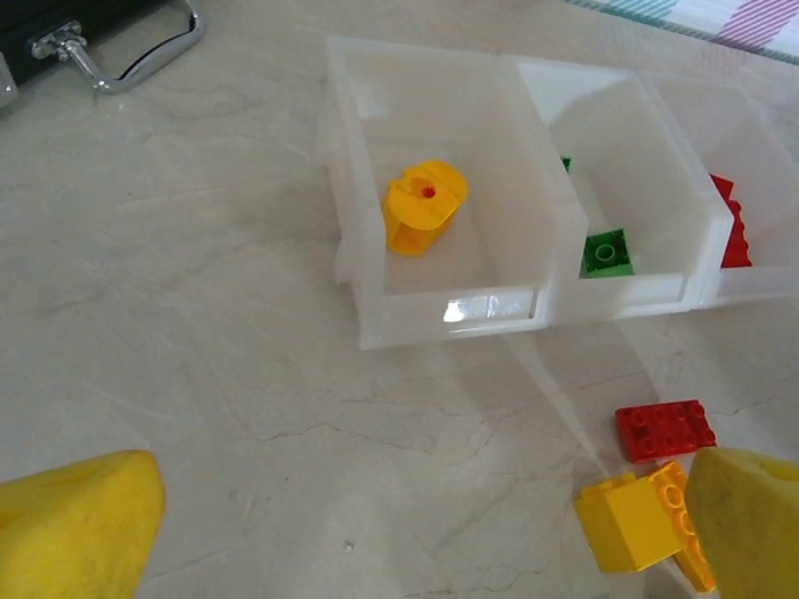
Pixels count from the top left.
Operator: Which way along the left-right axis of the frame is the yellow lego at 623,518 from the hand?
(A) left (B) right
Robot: (B)
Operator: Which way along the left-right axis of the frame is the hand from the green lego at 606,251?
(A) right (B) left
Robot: (B)
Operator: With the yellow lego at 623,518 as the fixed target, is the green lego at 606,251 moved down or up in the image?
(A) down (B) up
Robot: (A)
